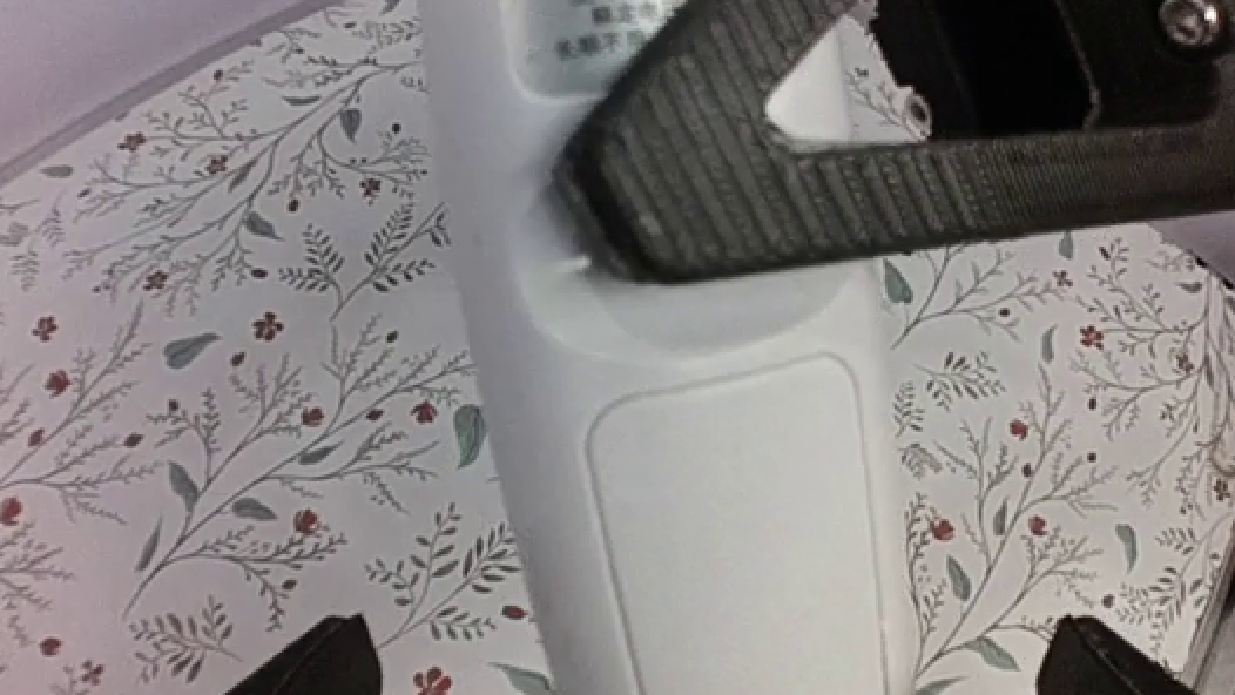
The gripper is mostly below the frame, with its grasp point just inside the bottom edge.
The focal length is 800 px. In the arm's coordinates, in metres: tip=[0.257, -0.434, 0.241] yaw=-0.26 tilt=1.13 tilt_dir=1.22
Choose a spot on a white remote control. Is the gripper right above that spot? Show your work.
White remote control: at (700, 475)
Spot straight below the gripper: (709, 680)
Error right in the picture ≈ -0.008 m
Error up in the picture ≈ 0.013 m
Picture right, in the arm's axes = (cos(yaw), sin(yaw)) = (cos(-0.26), sin(-0.26)) = (0.966, -0.257)
Picture up, in the arm's axes = (-sin(yaw), cos(yaw)) = (0.257, 0.966)
Move = error right × picture right + error up × picture up = -0.008 × (0.966, -0.257) + 0.013 × (0.257, 0.966) = (-0.004, 0.015) m
Goal = tip + move = (0.257, -0.434) + (-0.004, 0.015) = (0.253, -0.419) m
Distance to move = √((-0.004)² + 0.015²) = 0.016 m
Lined up (within 0.02 m)? 0.016 < 0.02, so yes
